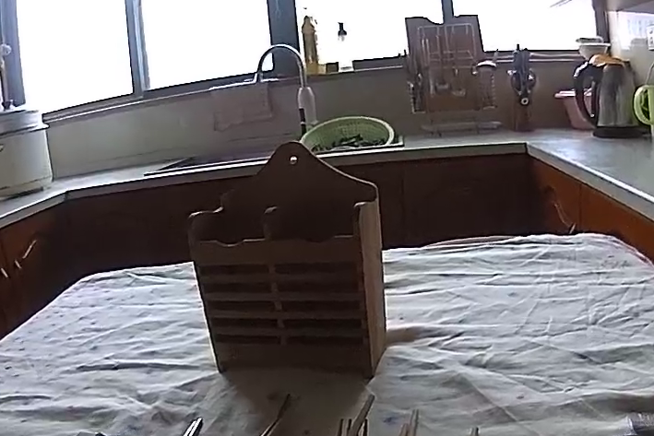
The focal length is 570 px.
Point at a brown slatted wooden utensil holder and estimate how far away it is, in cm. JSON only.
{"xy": [287, 260], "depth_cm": 44.0}
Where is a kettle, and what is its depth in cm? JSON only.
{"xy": [604, 73], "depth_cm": 149.1}
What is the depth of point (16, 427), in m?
0.400
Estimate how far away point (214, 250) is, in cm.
45.3
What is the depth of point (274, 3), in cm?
213.6
